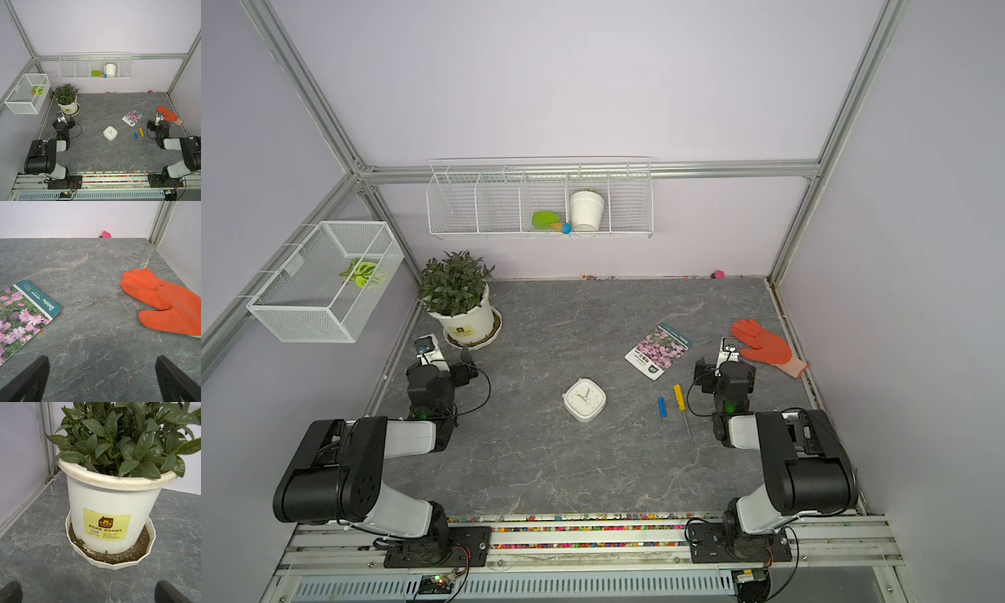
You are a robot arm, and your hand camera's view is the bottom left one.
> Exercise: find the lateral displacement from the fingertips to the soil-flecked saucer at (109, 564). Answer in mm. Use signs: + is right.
36
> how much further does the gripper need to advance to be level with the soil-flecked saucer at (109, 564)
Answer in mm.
94
